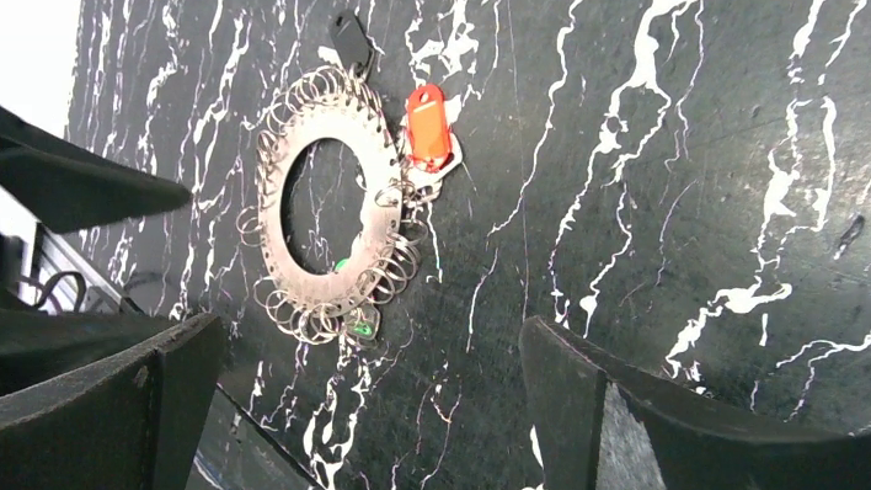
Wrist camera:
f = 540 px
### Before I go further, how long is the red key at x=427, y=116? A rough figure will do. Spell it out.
forty-seven millimetres

